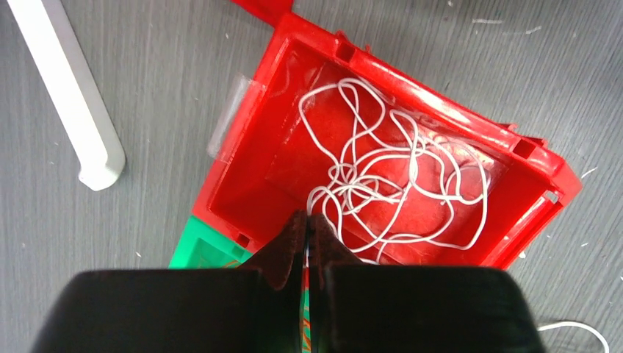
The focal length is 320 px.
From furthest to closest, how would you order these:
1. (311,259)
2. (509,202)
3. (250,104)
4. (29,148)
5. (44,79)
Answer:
(29,148)
(44,79)
(509,202)
(250,104)
(311,259)

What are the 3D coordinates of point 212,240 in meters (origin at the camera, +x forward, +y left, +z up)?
(0.183, 0.057, -0.035)

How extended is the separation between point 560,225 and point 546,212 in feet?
0.170

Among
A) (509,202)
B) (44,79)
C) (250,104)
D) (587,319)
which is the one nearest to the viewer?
(250,104)

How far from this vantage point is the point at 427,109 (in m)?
0.142

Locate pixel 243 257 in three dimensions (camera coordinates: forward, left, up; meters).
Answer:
(0.181, 0.038, -0.045)

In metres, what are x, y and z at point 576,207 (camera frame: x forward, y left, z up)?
(0.205, -0.173, -0.019)

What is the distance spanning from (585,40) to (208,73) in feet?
0.808

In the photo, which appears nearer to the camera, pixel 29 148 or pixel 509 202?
pixel 509 202

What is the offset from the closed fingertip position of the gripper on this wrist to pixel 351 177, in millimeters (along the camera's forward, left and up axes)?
(78, -31, 18)

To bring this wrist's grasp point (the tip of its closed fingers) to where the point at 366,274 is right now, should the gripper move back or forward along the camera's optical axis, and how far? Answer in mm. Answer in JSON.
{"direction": "back", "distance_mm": 115}

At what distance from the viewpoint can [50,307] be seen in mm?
348

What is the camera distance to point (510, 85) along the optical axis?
0.649 ft

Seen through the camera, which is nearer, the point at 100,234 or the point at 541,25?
the point at 541,25

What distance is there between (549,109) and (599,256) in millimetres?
105

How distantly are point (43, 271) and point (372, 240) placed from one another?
0.353 metres

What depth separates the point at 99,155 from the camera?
0.847 feet

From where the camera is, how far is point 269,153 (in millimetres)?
221

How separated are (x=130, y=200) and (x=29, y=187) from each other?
0.398 feet

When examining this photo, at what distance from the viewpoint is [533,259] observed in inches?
8.60

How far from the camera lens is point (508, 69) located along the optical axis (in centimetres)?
19.6

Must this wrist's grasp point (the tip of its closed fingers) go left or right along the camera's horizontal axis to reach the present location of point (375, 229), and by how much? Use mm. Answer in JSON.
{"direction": "right", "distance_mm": 49}

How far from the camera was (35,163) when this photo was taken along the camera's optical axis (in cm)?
30.5

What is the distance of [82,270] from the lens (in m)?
0.324

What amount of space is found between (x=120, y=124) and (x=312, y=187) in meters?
0.177

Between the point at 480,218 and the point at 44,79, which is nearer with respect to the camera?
the point at 480,218

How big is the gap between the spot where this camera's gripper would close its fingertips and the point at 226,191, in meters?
0.058
